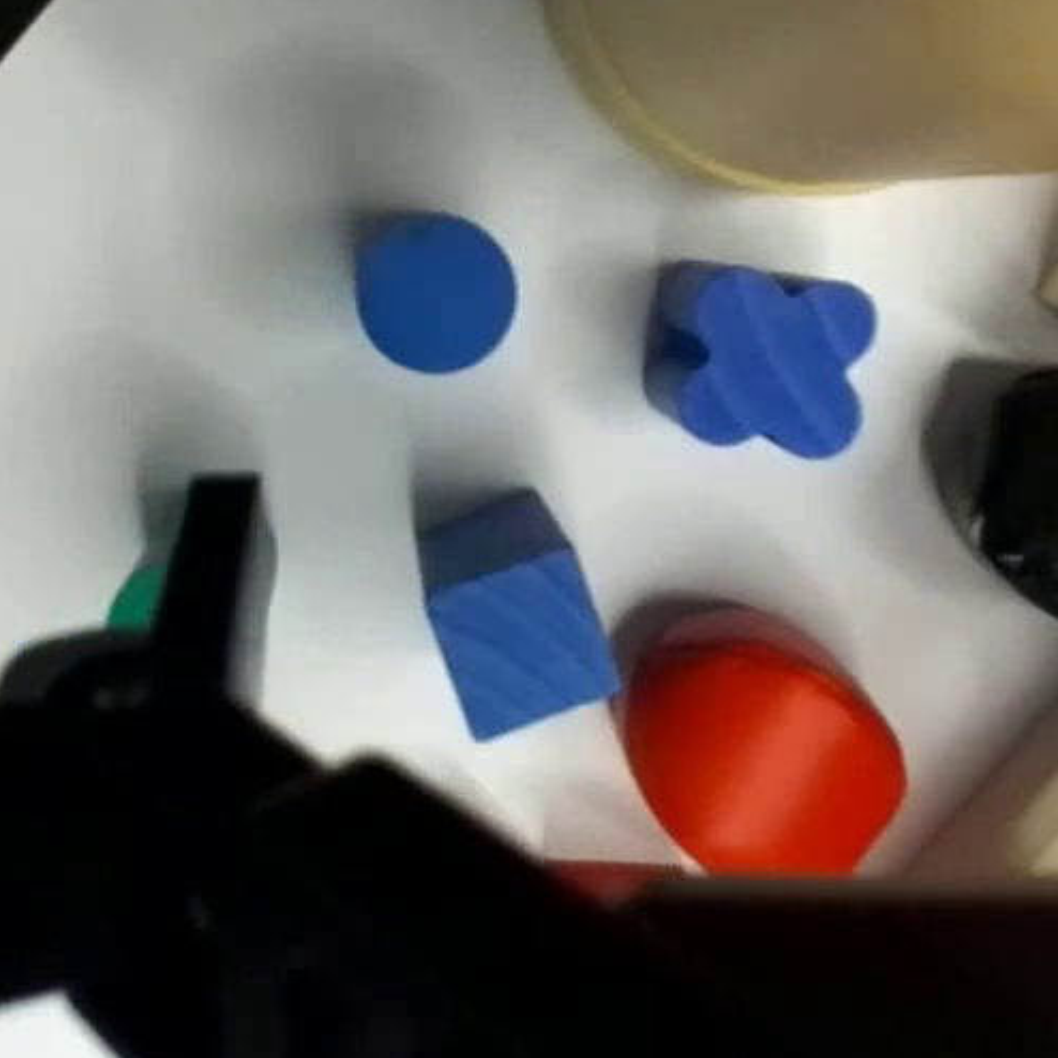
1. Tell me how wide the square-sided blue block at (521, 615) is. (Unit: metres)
Approximately 0.029 metres.
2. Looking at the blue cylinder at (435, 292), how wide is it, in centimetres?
Approximately 2.9 centimetres.
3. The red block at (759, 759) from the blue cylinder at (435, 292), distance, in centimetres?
Approximately 11.4 centimetres.
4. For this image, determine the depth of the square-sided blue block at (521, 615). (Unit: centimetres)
Approximately 29.0 centimetres.
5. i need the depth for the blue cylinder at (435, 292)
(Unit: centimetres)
Approximately 28.2 centimetres.
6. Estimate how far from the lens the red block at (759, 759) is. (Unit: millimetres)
Approximately 308 millimetres.
